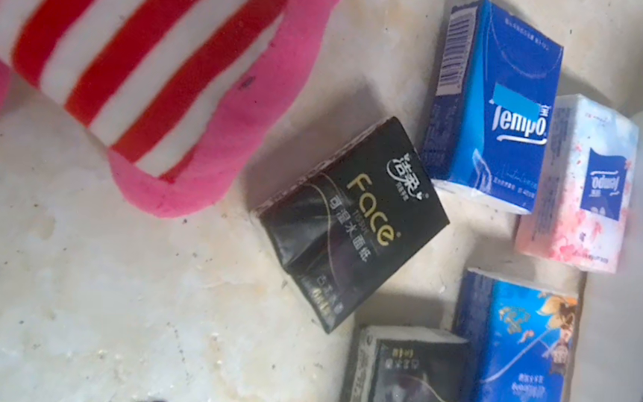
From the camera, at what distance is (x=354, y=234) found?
0.585 feet

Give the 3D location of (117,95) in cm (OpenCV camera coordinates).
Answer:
(-4.0, -2.1, 11.0)

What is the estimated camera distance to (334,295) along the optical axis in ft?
0.584

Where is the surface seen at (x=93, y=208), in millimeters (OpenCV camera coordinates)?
(-68, 1, 172)

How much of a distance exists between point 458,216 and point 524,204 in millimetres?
32

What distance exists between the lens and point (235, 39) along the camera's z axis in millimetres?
108

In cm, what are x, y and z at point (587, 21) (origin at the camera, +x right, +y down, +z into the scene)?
(14.7, -9.3, 24.7)

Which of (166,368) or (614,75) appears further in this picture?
(614,75)

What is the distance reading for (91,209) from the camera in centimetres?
17.1

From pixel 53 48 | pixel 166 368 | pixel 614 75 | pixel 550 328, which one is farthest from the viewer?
pixel 614 75

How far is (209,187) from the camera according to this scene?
0.139 m

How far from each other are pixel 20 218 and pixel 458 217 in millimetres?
161

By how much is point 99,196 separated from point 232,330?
61mm

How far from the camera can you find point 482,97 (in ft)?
0.617

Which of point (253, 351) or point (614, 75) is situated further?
point (614, 75)

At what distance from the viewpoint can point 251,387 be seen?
0.645 feet

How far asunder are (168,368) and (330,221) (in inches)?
2.72

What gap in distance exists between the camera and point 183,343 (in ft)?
0.610

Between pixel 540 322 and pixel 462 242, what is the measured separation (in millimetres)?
47

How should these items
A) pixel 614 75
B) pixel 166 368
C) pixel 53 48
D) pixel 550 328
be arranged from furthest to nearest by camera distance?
1. pixel 614 75
2. pixel 550 328
3. pixel 166 368
4. pixel 53 48

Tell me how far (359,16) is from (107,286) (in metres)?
0.125

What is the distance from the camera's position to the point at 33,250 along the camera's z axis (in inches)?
6.59

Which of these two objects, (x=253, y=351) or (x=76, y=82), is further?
(x=253, y=351)
